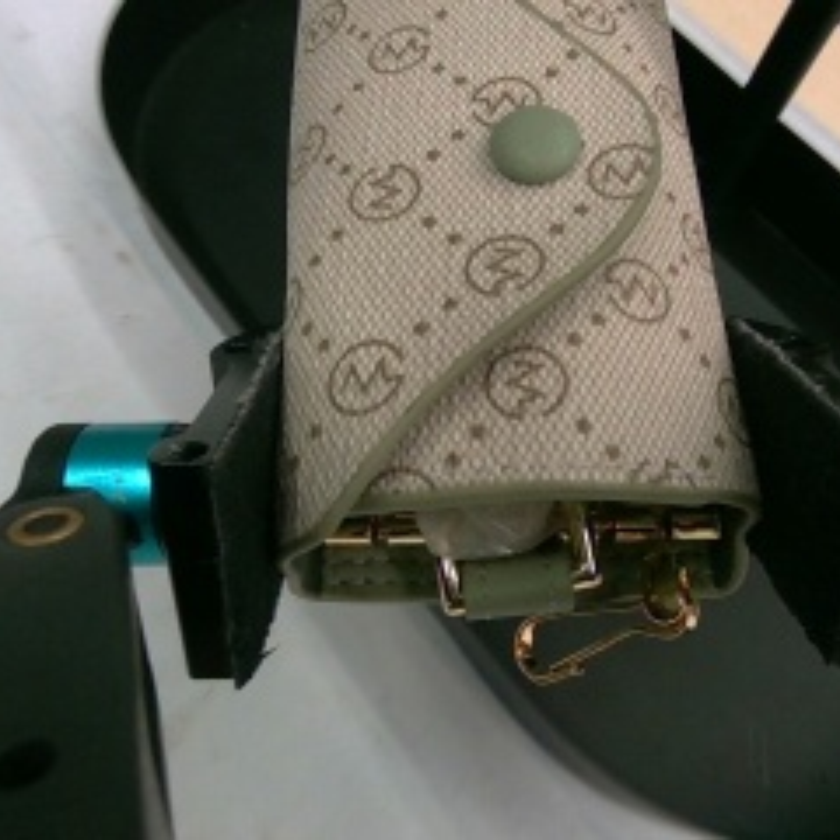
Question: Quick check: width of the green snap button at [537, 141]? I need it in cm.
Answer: 1.1 centimetres.

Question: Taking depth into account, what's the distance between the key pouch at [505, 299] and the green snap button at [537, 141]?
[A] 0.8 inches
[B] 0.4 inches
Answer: [A] 0.8 inches

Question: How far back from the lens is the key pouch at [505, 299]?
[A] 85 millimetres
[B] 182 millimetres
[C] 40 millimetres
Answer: [A] 85 millimetres

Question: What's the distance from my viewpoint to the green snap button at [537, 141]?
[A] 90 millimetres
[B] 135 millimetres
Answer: [A] 90 millimetres

